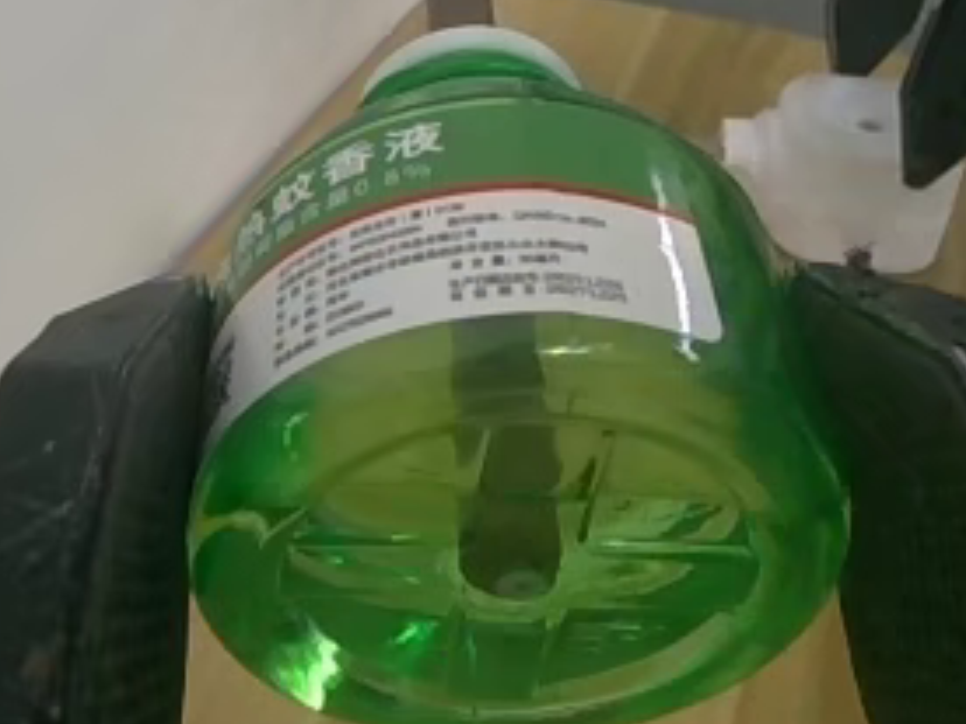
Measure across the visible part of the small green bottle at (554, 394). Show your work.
Actual size ≈ 3.8 cm
Edge pixels: (216, 352), (810, 427)
Size in the image = √((810 - 216)² + (427 - 352)²) = 599 px
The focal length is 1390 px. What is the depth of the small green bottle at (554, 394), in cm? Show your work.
Depth = focal length · actual size / size in the image = 1390 · 3.8 / 599 = 8.8 cm
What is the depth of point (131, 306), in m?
0.090
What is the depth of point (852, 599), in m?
0.088
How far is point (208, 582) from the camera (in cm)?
9.0
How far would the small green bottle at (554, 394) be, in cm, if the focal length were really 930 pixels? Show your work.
Depth = focal length · actual size / size in the image = 930 · 3.8 / 599 = 5.9 cm
